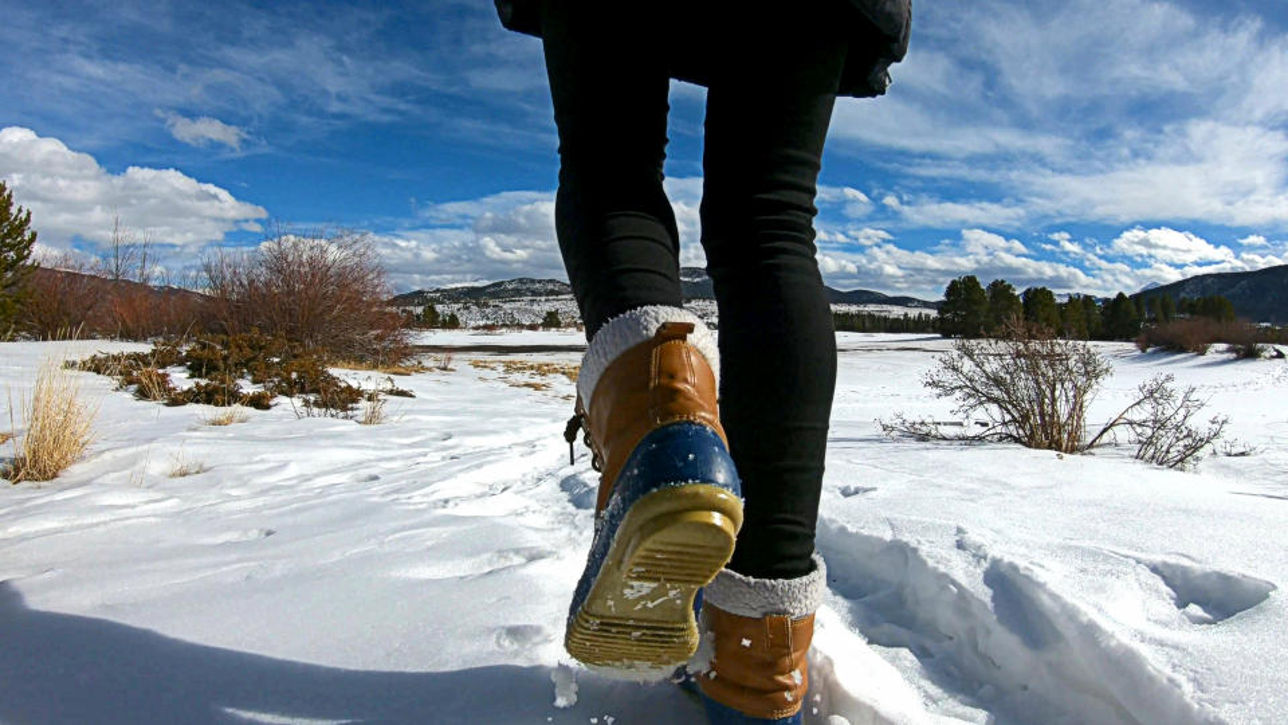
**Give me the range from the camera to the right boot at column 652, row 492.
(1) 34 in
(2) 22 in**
(2) 22 in

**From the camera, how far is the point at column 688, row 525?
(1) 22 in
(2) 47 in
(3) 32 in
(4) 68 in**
(1) 22 in

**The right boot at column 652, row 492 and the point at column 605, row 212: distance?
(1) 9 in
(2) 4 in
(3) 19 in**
(1) 9 in

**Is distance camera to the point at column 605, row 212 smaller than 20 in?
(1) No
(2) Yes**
(1) No

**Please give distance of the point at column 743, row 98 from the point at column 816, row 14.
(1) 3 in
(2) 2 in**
(1) 3 in

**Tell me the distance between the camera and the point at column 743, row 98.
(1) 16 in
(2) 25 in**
(2) 25 in

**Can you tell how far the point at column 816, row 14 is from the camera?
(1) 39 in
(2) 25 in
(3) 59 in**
(2) 25 in

